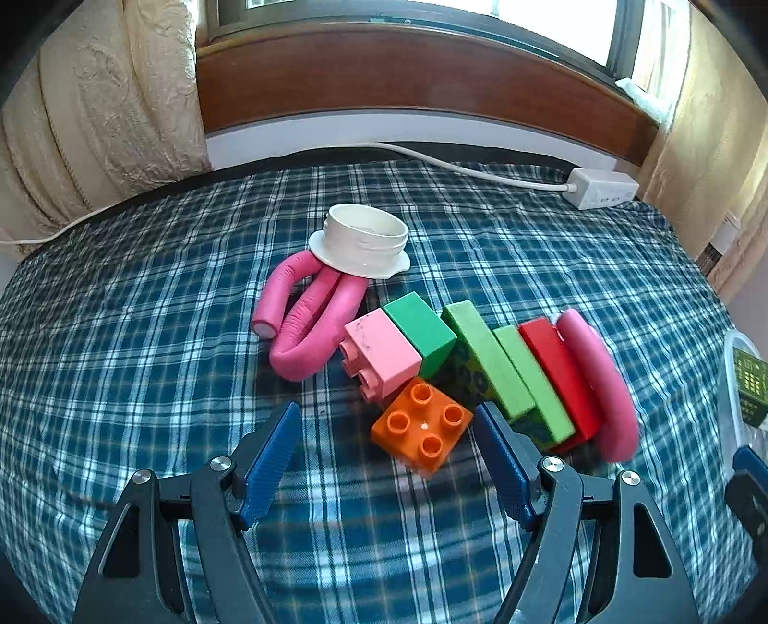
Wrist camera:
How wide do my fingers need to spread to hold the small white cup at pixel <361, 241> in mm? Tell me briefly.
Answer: Probably around 50 mm.
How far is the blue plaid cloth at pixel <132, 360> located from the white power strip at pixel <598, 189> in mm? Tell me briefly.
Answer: My estimate is 467 mm.
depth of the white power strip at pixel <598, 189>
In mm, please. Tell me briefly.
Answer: 253 mm or so.
